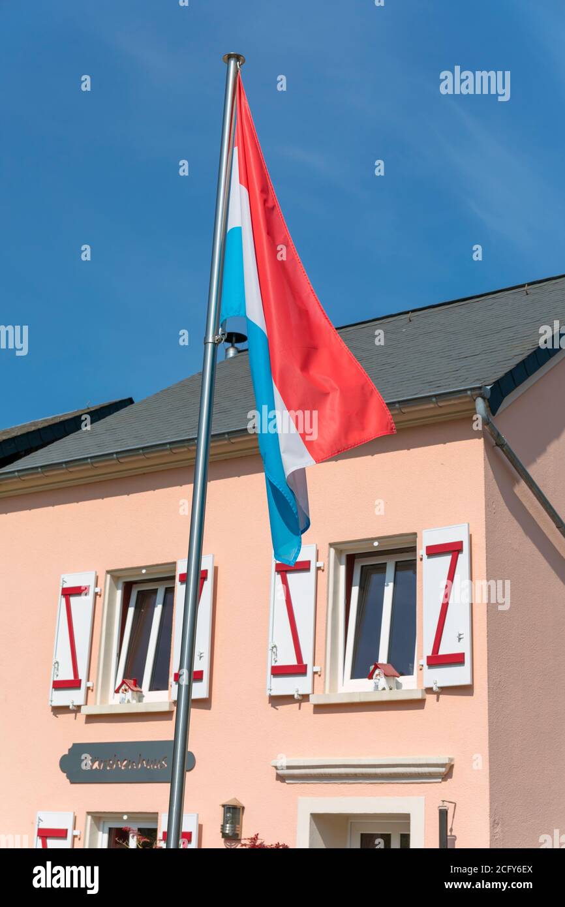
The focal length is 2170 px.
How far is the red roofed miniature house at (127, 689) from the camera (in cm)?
2140.6
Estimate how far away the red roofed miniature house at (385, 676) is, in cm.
1848.4
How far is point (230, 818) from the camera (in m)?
18.94
